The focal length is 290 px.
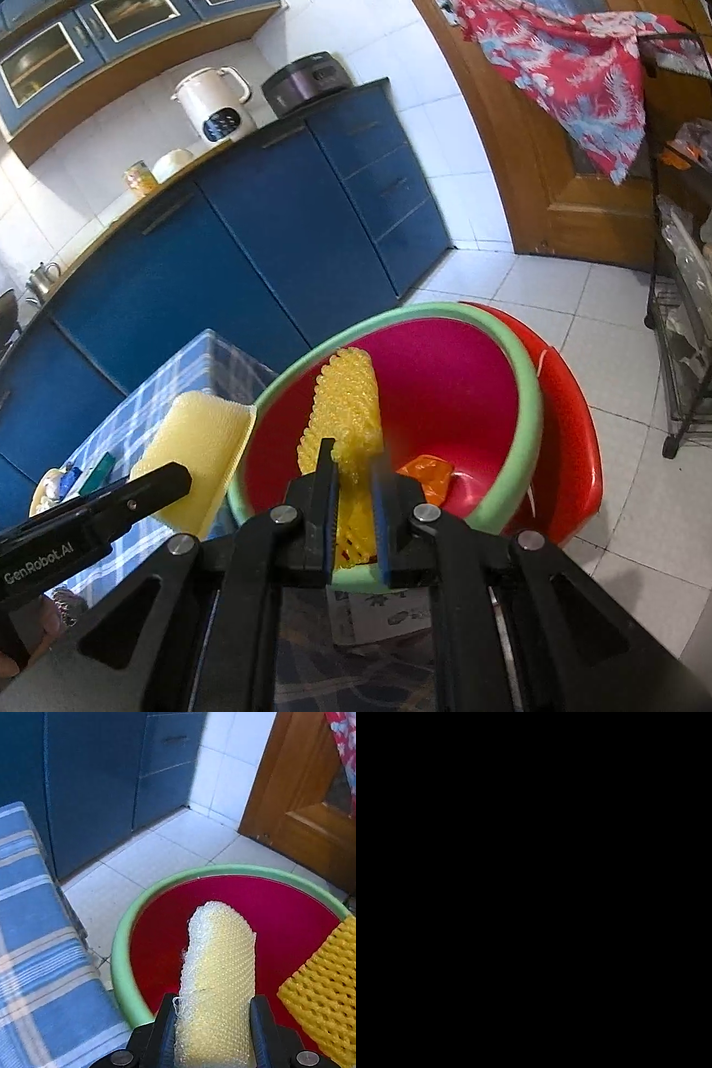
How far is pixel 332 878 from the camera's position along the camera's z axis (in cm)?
116.7

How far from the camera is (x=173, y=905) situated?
0.307m

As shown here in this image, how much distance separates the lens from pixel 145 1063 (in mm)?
73

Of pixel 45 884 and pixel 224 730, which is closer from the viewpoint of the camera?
pixel 45 884

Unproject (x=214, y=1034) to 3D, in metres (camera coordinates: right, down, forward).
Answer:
(0.012, 0.049, 0.091)

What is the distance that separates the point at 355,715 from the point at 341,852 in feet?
1.954

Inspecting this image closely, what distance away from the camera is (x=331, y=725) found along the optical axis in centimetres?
77.8

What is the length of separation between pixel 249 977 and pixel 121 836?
1083 millimetres

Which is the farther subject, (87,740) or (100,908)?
(100,908)

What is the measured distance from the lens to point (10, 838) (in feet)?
0.920

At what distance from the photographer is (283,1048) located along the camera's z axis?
74 mm

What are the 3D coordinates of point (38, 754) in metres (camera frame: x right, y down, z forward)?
(-0.356, -0.344, 0.624)

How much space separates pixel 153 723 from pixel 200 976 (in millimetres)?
1008

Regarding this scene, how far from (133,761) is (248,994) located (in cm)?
98.7

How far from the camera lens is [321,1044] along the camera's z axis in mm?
144

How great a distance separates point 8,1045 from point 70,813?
804 millimetres

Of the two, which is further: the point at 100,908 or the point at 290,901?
the point at 100,908

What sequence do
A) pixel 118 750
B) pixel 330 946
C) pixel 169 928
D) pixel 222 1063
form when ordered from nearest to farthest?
pixel 222 1063 < pixel 330 946 < pixel 169 928 < pixel 118 750

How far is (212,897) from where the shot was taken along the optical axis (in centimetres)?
33.2

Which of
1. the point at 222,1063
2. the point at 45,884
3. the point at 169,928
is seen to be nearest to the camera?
the point at 222,1063

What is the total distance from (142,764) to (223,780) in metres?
0.432

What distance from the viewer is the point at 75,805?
839 millimetres

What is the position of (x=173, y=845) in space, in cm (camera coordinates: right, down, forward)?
(-2.3, -18.4, 121.8)
